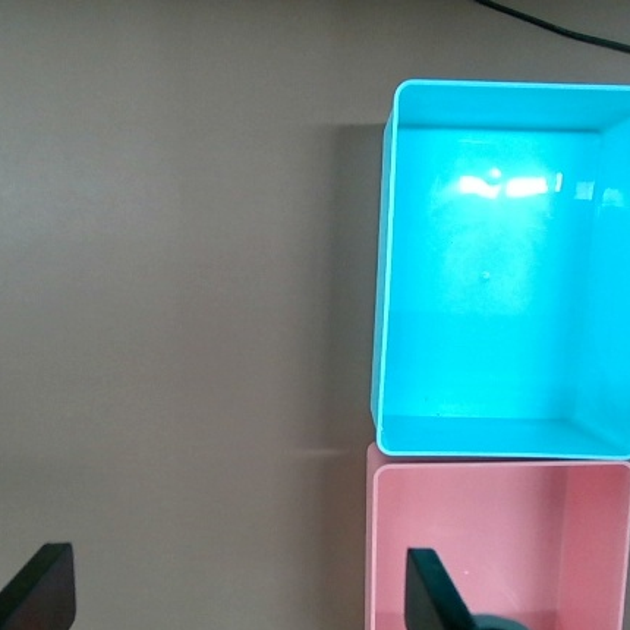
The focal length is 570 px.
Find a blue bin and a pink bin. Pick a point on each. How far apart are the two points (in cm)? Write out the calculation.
Blue bin: at (523, 211), depth ~ 57.9 cm
Pink bin: at (531, 535), depth ~ 62.8 cm
Offset across the image ~ 35.0 cm
Depth offset = 62.8 - 57.9 = 4.9 cm
Distance = sqrt(offset across the image**2 + depth offset**2) = sqrt(35.0**2 + 4.9**2) = 35.3 cm
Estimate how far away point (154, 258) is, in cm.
58.2
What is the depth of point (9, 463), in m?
0.61
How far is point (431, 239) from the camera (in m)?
0.58
